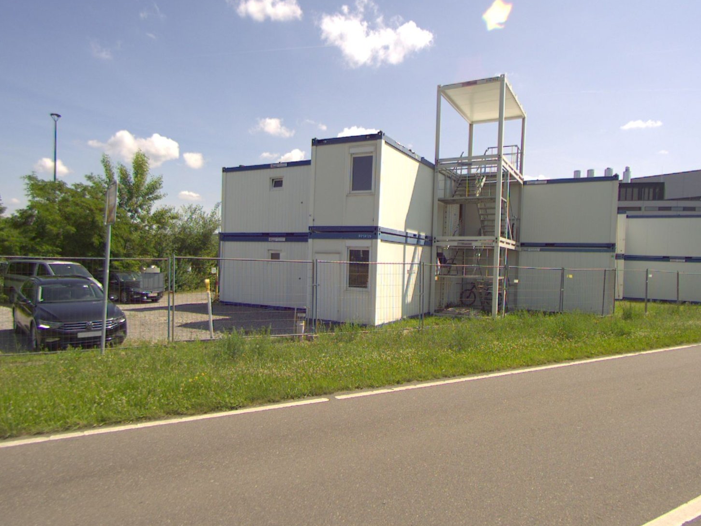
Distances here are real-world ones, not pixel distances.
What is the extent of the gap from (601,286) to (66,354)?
1946cm

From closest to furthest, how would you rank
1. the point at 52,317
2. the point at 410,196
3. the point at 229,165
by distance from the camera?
the point at 52,317 → the point at 410,196 → the point at 229,165

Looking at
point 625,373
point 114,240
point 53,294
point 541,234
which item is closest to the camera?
point 625,373

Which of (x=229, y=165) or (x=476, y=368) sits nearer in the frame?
(x=476, y=368)

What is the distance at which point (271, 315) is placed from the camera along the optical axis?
15.6 m

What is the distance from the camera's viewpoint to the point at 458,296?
2254cm

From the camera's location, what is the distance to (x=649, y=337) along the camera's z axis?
35.2ft

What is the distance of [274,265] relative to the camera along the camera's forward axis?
61.8 ft

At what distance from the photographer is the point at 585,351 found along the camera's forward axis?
29.7 feet

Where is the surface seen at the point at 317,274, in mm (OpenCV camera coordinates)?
(-1041, 353, 14942)

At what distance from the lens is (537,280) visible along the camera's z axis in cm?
2123

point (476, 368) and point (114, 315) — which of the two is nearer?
point (476, 368)

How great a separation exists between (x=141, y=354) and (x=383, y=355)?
151 inches

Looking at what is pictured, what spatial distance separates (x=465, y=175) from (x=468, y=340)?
1324cm

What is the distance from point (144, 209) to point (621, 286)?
106 ft

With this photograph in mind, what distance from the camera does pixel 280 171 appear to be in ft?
61.1

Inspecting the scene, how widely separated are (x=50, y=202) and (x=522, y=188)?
22736 millimetres

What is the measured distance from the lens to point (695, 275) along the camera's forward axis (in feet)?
106

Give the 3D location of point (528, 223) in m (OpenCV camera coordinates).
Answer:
(7.80, -1.67, 21.41)

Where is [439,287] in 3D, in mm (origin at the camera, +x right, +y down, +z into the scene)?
(3620, 960, 19658)

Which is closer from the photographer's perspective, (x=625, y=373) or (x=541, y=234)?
(x=625, y=373)

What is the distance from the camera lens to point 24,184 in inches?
977

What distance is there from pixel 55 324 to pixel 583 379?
973 centimetres
